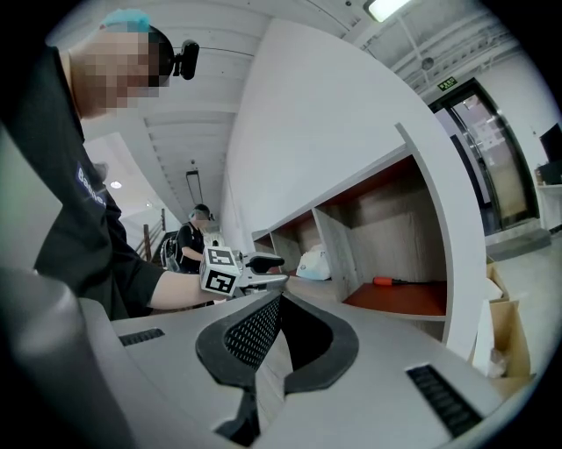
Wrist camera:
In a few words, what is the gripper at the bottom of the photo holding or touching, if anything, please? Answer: Nothing that can be seen
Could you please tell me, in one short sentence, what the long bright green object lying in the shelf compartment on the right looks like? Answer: The long object in that compartment is red rather than green, and it looks like a hand tool with a handle.
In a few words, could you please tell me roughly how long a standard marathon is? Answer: About 42.2 kilometres
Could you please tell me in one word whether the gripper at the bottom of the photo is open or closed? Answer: Open
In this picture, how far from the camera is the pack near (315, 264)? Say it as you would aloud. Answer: Thirty-nine centimetres.
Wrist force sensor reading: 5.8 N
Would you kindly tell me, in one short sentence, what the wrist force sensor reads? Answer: The wrist force sensor reads 5.8 N.
